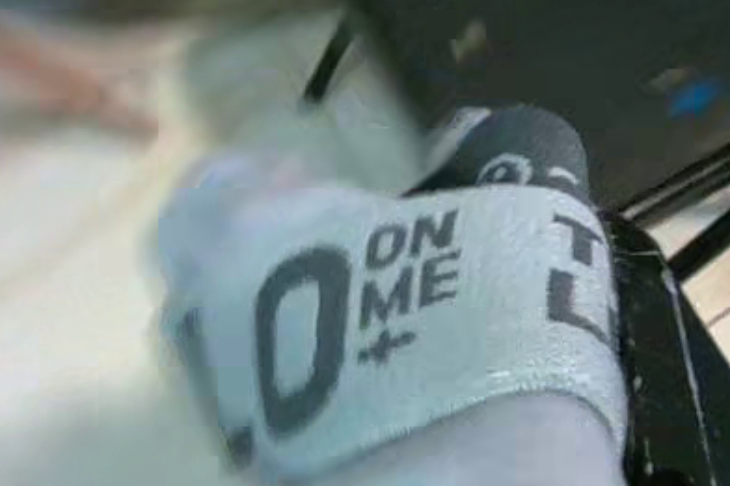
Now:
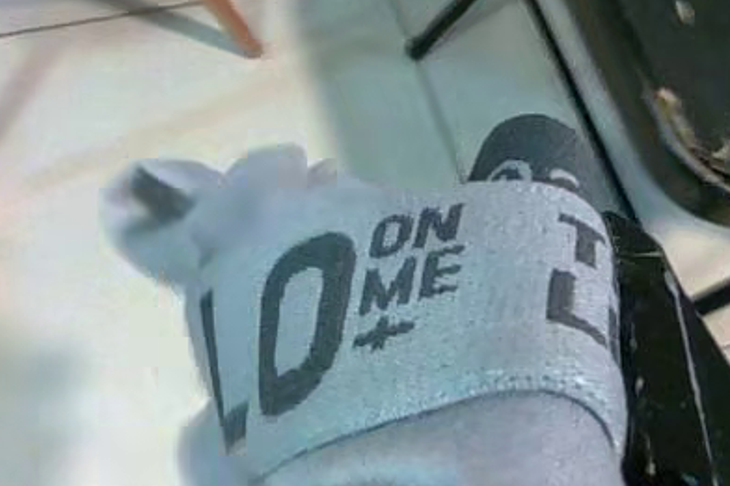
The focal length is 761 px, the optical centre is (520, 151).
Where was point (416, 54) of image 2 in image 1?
[315, 95]
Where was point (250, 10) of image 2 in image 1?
[145, 88]
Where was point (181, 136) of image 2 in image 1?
[96, 233]
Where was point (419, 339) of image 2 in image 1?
on the gripper
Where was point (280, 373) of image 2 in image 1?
on the gripper
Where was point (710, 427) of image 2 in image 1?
on the gripper
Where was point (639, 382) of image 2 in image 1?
on the gripper
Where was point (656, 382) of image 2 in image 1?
on the gripper
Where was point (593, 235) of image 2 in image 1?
on the gripper
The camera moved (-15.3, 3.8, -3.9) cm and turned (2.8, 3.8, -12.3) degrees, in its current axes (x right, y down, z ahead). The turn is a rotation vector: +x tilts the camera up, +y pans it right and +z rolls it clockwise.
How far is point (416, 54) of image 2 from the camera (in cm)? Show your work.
Same point in image 1: (315, 95)
Lens distortion: small
With the camera's turn undone = (315, 95) rotated by (-2.8, -3.8, 12.3) degrees = (274, 83)
Parallax in x = 274 − 416 = -142 px
Pixels from centre = 274 − 520 = -246 px
Depth = (focal length × move right − pixels from centre × move ahead) ÷ parallax = (761 × (-15.3) − (-246) × (-3.9)) ÷ (-142) = (-11643.3 − 959.4) ÷ (-142) = -12602.7 ÷ (-142) = 88.8 cm
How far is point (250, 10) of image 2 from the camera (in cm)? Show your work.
Same point in image 1: (145, 88)
Lens distortion: small
With the camera's turn undone = (145, 88) rotated by (-2.8, -3.8, 12.3) degrees = (102, 37)
Parallax in x = 102 − 250 = -148 px
Pixels from centre = 102 − 520 = -418 px
Depth = (focal length × move right − pixels from centre × move ahead) ÷ parallax = (761 × (-15.3) − (-418) × (-3.9)) ÷ (-148) = (-11643.3 − 1630.2) ÷ (-148) = -13273.5 ÷ (-148) = 89.7 cm
